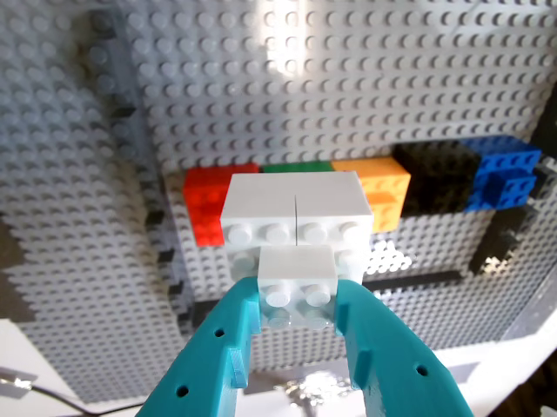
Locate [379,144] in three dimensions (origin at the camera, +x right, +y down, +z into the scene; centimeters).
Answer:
(5.2, -3.9, 15.3)

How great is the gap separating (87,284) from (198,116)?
0.12 meters

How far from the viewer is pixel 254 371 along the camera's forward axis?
0.900 feet

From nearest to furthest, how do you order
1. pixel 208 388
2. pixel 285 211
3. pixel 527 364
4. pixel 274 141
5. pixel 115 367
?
pixel 208 388 → pixel 285 211 → pixel 274 141 → pixel 115 367 → pixel 527 364

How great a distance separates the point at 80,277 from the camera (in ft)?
0.59

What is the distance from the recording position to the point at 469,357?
1.098 ft

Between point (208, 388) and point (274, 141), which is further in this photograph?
point (274, 141)

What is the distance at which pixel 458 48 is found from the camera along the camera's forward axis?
13.2 cm

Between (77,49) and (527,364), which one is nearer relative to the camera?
(77,49)

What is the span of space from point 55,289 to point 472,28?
0.768ft

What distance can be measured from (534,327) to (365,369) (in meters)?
0.33

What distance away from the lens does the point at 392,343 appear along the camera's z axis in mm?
84

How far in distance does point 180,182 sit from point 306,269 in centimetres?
7.6

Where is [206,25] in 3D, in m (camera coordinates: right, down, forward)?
(-0.021, -0.070, 0.113)

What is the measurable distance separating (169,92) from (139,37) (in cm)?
1.9

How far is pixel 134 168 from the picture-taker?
14.3cm

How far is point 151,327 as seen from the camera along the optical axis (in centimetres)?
21.5

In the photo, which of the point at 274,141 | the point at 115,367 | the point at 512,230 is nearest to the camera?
the point at 274,141

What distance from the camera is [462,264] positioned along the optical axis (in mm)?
222

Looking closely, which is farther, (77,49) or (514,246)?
(514,246)

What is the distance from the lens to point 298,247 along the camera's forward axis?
117 mm

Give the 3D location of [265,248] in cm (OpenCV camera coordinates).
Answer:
(-0.1, 0.7, 11.7)

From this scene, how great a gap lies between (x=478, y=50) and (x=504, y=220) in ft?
0.33
